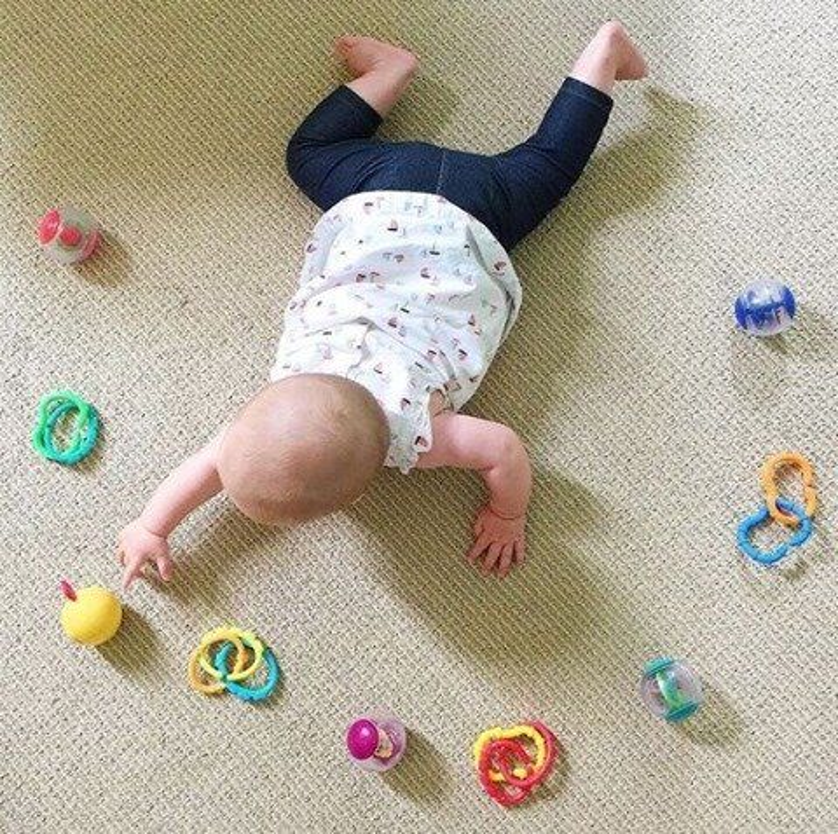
Q1. In the real world, how wide is the green and blue linking rings?
A1. 0.06 m

Q2. how wide the blue linking ring toy at (781,548) is?
A2. 0.05 m

Q3. Is the breadth of the yellow rattle ball at (89,615) smaller than 0.1 m?
A3. Yes

Q4. What's the depth of the yellow rattle ball at (89,615) in this frame?
A4. 1.74 m

